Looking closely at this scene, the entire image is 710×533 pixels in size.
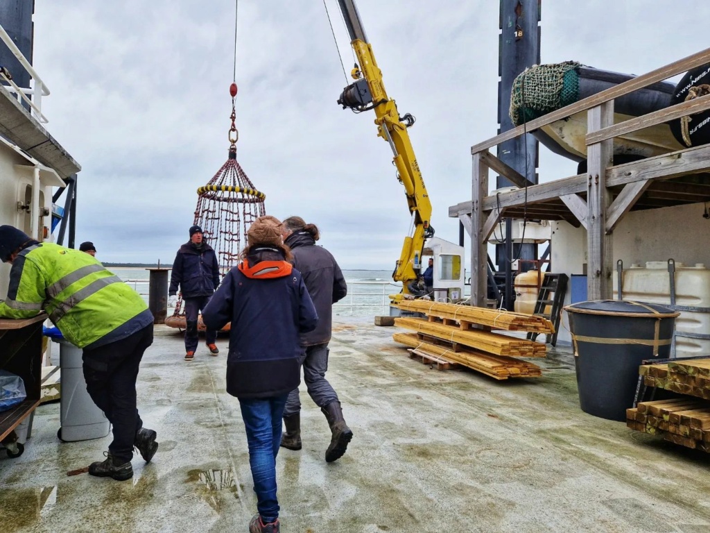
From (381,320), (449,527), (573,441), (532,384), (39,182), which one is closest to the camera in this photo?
(449,527)

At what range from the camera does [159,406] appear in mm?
4266

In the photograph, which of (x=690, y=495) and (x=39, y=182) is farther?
(x=39, y=182)

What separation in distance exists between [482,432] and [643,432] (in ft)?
4.12

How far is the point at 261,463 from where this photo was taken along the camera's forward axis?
7.16ft

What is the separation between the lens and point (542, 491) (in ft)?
8.75

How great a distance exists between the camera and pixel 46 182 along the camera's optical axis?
473 centimetres

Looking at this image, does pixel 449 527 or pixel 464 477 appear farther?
pixel 464 477

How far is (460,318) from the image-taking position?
6.39 m

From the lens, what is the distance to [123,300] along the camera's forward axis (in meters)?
2.82

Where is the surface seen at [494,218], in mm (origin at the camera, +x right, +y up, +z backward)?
(2083, 708, -6848)

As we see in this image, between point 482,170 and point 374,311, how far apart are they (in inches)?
466

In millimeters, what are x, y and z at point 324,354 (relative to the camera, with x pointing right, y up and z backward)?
(-228, -655, -3400)

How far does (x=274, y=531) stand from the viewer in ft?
6.89

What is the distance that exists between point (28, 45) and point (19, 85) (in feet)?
2.31

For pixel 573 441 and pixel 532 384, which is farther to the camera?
pixel 532 384

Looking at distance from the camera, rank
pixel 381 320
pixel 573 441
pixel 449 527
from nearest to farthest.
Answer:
pixel 449 527
pixel 573 441
pixel 381 320

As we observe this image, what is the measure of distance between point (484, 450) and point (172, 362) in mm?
4528

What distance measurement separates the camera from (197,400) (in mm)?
4469

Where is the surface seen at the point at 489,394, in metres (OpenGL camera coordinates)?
(1.46, -1.38, -4.96)

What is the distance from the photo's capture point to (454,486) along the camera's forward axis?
8.95ft

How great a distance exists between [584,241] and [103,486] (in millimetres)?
8029

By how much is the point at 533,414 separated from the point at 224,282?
3.25 metres
